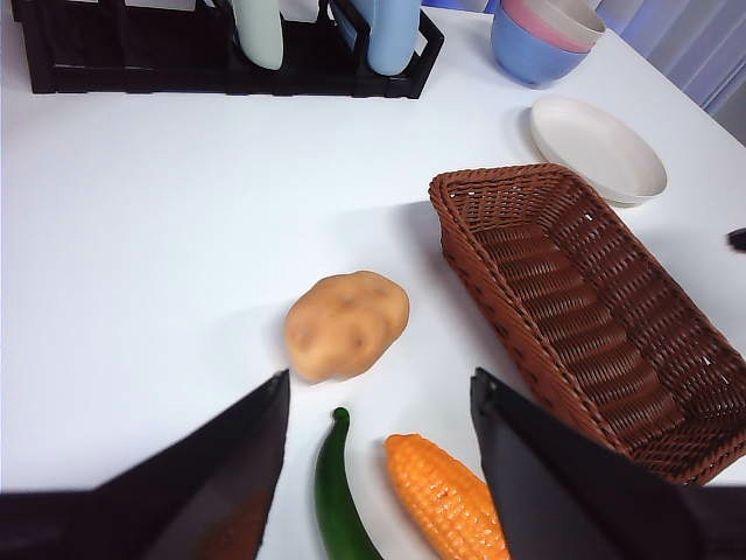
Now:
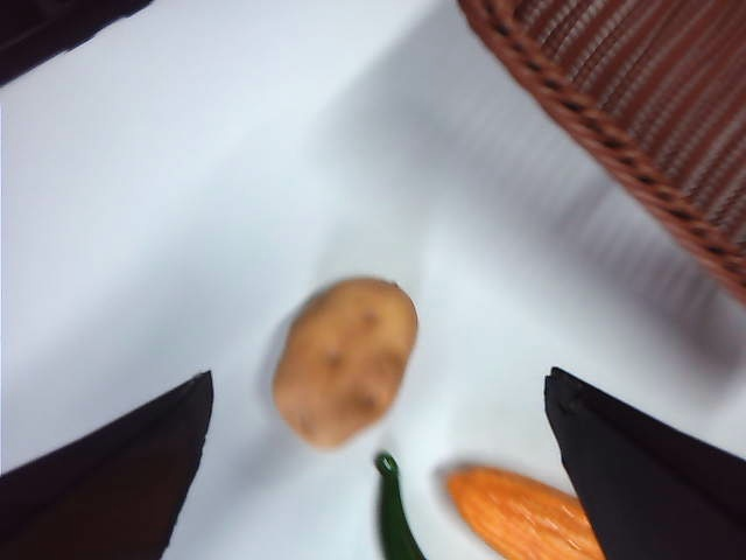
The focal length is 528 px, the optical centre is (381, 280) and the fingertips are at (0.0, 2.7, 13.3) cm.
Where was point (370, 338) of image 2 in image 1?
[375, 302]
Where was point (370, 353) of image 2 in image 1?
[373, 310]
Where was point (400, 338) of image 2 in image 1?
[396, 312]
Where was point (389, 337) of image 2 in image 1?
[389, 308]
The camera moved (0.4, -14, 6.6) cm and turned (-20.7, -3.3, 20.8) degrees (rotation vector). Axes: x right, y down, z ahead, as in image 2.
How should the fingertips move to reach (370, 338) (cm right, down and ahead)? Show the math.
In image 1: (375, 302)
Lens distortion: small
With the camera's turn undone = (375, 302) rotated by (20.7, 3.3, -20.8) degrees = (378, 105)
Parallax in y = 105 − 338 = -233 px
Pixels from centre = 105 − 280 = -175 px
Depth = (focal length × move down − pixels from centre × move ahead) / parallax = (528 × (-14) − (-175) × 6.6) / (-233) = (-7392 − (-1155)) / (-233) = -6237 / (-233) = 26.8 cm
Right of the camera = (x − centre x) × depth / focal length = (370 − 381) × 26.8 / 528 = -0.6 cm
Down from the camera = (y − centre y) × depth / focal length = (338 − 280) × 26.8 / 528 = 2.9 cm
Offset = (right, down, depth) − fingertips = (-0.6, 2.9, 26.8) − (0.0, 2.7, 13.3) = (-0.6, 0.2, 13.5) cm
Between the fingers? no
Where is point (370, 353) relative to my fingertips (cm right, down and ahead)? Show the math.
In image 1: (373, 310)
Lens distortion: small
With the camera's turn undone = (373, 310) rotated by (20.7, 3.3, -20.8) degrees = (379, 114)
Parallax in y = 114 − 353 = -239 px
Pixels from centre = 114 − 280 = -166 px
Depth = (focal length × move down − pixels from centre × move ahead) / parallax = (528 × (-14) − (-166) × 6.6) / (-239) = (-7392 − (-1095.6)) / (-239) = -6296.4 / (-239) = 26.3 cm
Right of the camera = (x − centre x) × depth / focal length = (370 − 381) × 26.3 / 528 = -0.5 cm
Down from the camera = (y − centre y) × depth / focal length = (353 − 280) × 26.3 / 528 = 3.6 cm
Offset = (right, down, depth) − fingertips = (-0.5, 3.6, 26.3) − (0.0, 2.7, 13.3) = (-0.5, 0.9, 13.0) cm
Between the fingers? no
